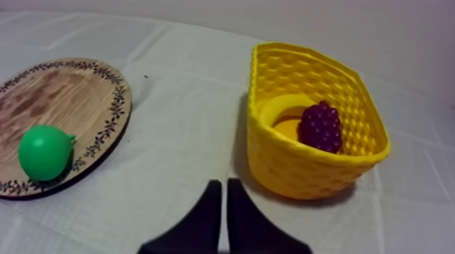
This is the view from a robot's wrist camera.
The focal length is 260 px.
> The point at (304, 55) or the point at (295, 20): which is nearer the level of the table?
the point at (295, 20)
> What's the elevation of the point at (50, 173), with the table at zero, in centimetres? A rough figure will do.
4 centimetres
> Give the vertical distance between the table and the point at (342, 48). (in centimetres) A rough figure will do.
3 centimetres
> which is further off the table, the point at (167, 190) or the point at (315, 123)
the point at (315, 123)
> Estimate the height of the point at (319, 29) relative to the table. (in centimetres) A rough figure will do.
6 centimetres
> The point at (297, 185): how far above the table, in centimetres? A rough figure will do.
4 centimetres
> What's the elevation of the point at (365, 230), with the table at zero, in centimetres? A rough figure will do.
0 centimetres
